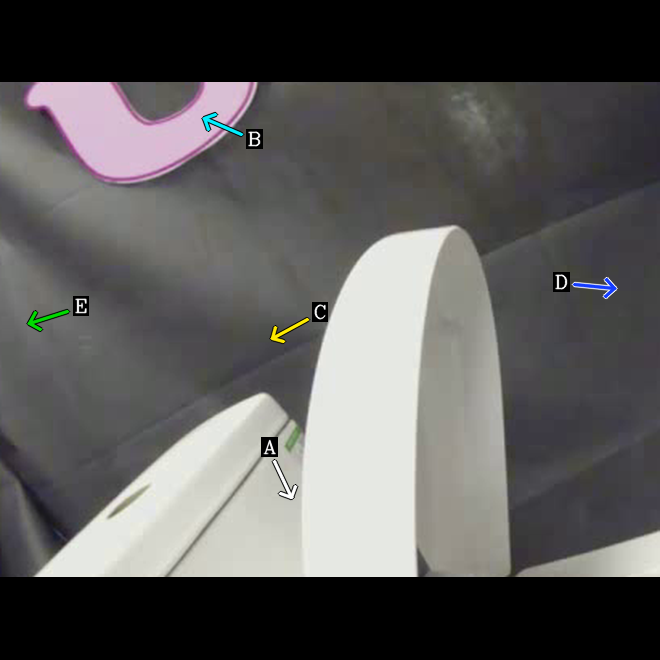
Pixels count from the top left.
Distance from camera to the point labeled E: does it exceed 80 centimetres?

No.

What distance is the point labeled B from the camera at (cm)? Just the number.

60

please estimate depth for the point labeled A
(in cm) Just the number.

39

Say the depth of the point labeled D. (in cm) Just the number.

62

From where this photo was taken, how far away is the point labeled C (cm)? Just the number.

64

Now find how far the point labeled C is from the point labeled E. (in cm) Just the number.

34

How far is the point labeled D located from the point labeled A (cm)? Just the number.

51

